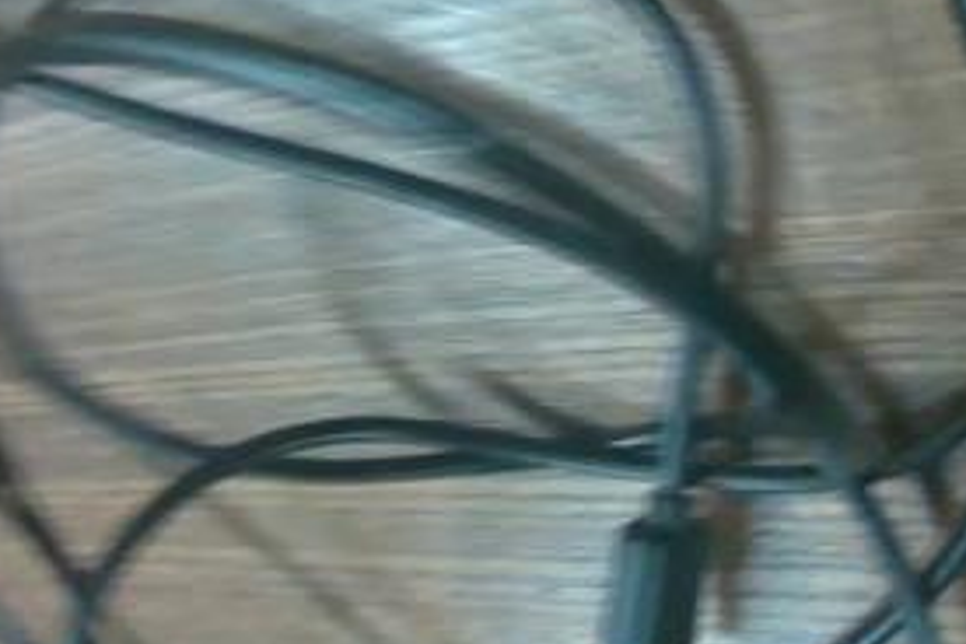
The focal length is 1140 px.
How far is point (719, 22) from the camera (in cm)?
12.8
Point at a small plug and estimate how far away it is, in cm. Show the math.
Position in the image: (659, 540)
Edge pixels: (603, 621), (690, 635)
Size in the image = √((690 − 603)² + (635 − 621)²) = 88 px
Actual size ≈ 1.1 cm
Depth = focal length × actual size / size in the image = 1140 × 1.1 / 88 = 14.2 cm
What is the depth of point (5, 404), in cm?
21.0
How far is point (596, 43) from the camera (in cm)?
13.5
